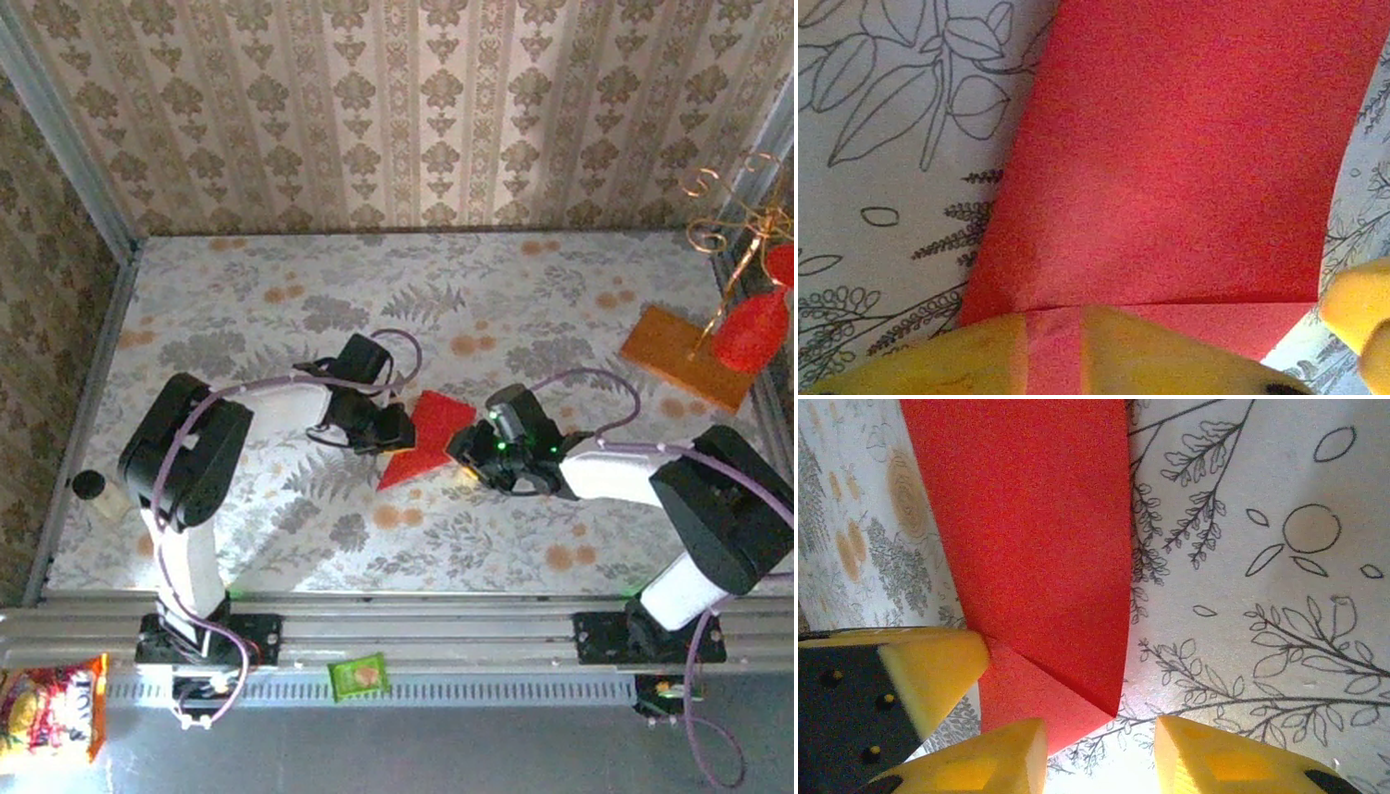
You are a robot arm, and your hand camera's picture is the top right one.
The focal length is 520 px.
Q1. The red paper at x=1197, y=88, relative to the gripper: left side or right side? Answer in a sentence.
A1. For alignment with the red paper at x=1197, y=88, the direction of travel is right.

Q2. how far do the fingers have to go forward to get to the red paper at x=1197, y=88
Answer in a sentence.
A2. The remaining forward travel before the fingers are even with the red paper at x=1197, y=88 is 0.8 in.

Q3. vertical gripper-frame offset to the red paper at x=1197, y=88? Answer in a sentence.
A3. In the gripper's frame, the red paper at x=1197, y=88 sits relative to its pointing line, up or down, at 1.6 in up.

